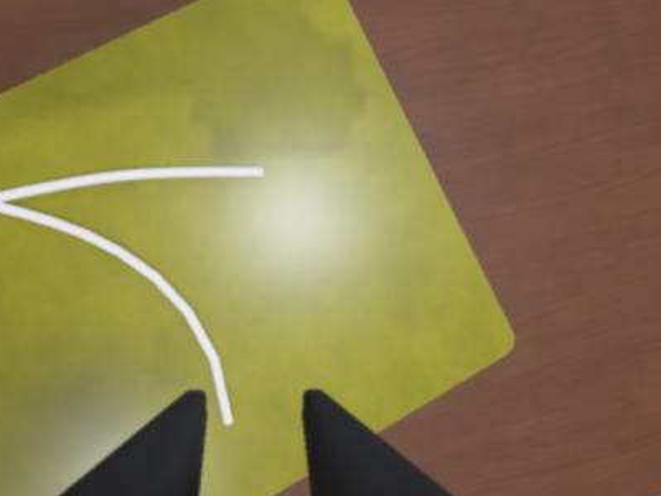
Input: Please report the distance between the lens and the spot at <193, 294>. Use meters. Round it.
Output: ~0.33m
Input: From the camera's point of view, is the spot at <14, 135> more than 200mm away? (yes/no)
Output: Yes
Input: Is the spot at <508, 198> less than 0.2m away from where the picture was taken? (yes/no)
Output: No
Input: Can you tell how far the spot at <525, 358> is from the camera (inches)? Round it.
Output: ~16in
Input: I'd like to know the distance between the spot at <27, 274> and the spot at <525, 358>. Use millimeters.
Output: ~371mm
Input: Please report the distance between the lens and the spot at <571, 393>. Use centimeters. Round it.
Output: ~41cm
